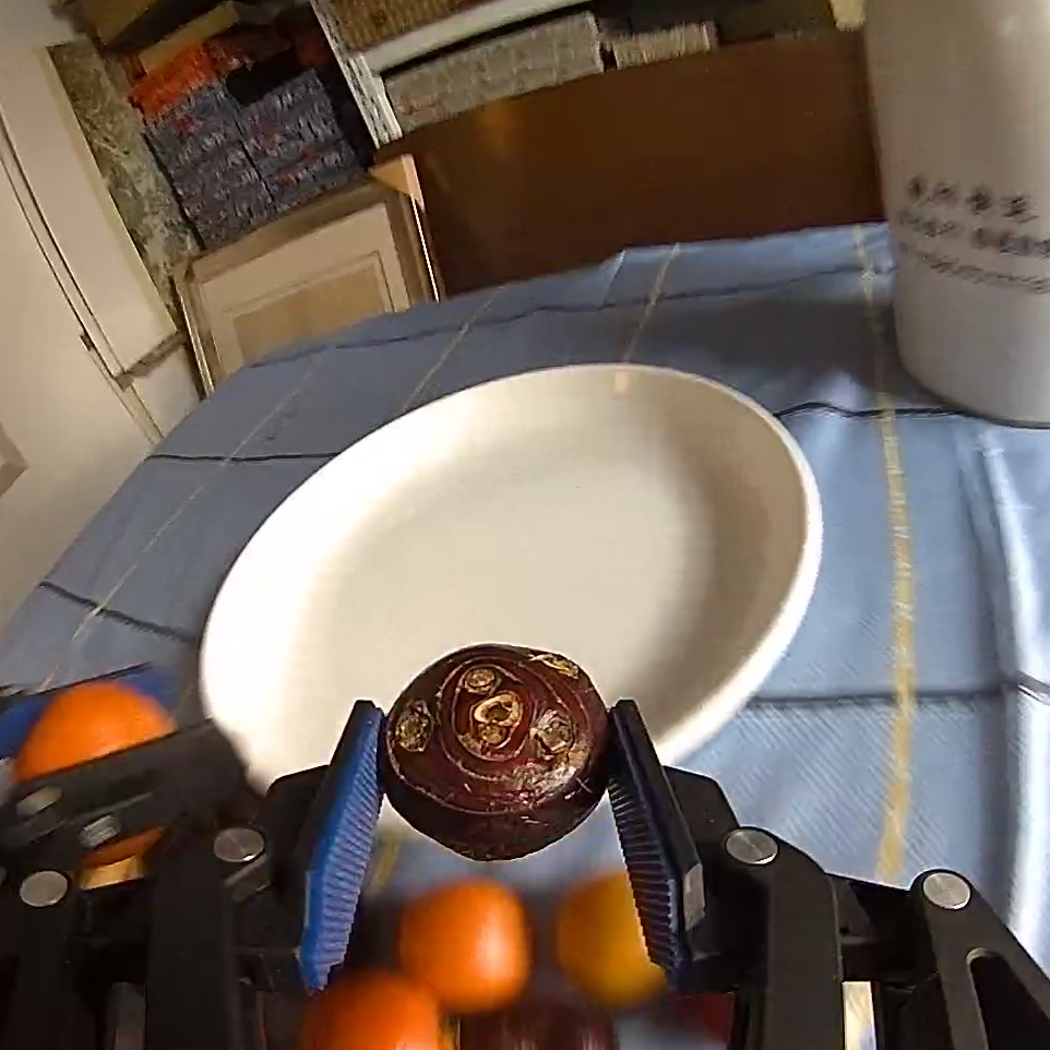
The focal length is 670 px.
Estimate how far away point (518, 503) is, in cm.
32.1
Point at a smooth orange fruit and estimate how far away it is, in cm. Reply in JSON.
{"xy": [466, 935], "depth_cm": 15.1}
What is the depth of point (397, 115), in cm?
104.4
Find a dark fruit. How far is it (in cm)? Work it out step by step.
Location: (490, 759)
Endpoints: (381, 752), (603, 752)
Span in pixels = 603 - 381 = 222 px
Physical span ≈ 3.7 cm
Depth = focal length × physical span / span in pixels = 670 × 3.7 / 222 = 11.2 cm
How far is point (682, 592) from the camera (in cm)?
24.6
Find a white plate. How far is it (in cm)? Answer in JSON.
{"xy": [630, 522], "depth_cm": 28.5}
